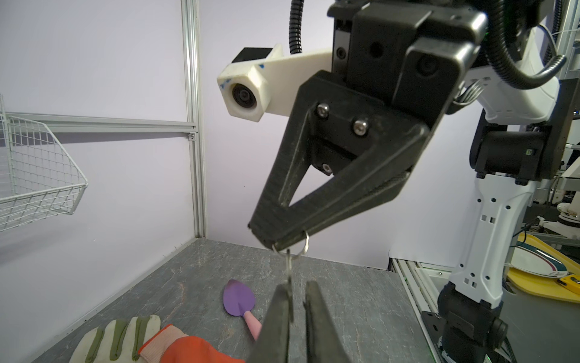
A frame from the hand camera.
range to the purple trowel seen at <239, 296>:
0.50 m
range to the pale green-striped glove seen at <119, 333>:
0.40 m
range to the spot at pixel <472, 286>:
0.34 m
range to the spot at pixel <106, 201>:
0.49 m
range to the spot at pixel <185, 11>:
0.67 m
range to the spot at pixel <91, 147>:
0.46 m
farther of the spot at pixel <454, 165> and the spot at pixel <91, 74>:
the spot at pixel <454, 165>
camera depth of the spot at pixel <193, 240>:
0.78 m
